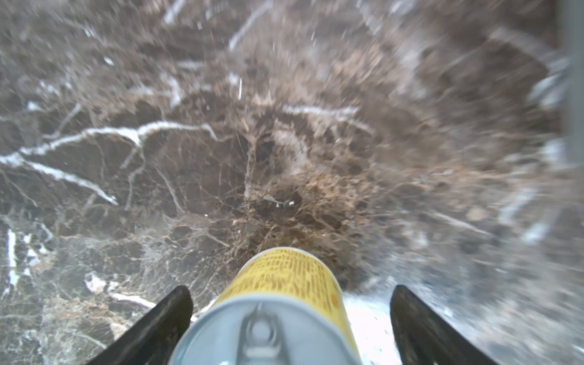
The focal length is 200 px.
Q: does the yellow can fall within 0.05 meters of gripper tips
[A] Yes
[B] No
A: A
